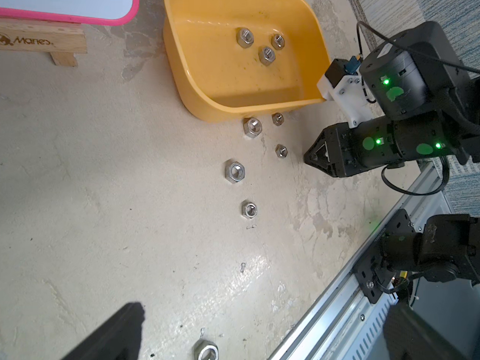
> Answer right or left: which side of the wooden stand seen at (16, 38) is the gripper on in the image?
Right
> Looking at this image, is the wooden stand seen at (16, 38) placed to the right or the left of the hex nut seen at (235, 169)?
Left
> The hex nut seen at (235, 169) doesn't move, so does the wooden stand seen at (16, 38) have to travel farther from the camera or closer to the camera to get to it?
Farther
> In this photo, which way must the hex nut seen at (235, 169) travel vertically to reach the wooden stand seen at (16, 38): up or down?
Up
